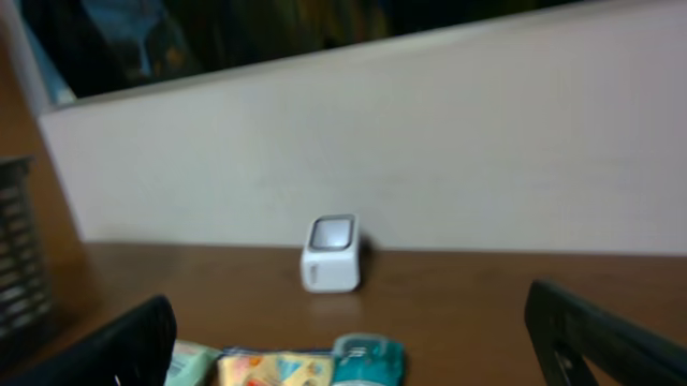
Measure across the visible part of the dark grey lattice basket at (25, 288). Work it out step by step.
Physical size: about 28.4 cm
Opposite edges: (25, 158), (25, 354)
Size in pixels = 354 - 158 = 196 px
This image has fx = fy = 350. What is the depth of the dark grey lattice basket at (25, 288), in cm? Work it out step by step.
Distance = focal length * physical size / size in pixels = 350 * 28.4 / 196 = 50.7 cm
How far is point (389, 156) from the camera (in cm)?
60.4
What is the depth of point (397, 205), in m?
0.630
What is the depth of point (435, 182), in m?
0.592
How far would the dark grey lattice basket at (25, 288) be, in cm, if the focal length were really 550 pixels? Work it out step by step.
Distance = focal length * physical size / size in pixels = 550 * 28.4 / 196 = 79.7 cm
